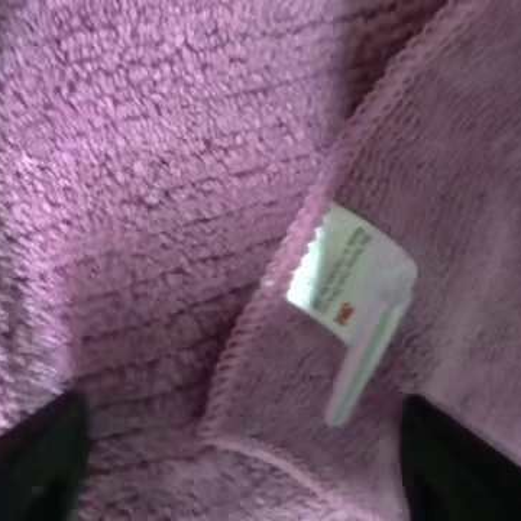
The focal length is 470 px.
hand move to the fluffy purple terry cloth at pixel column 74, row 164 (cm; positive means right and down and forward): -2.9, -5.1, 1.2
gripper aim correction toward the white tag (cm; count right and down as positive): 2.5, -2.5
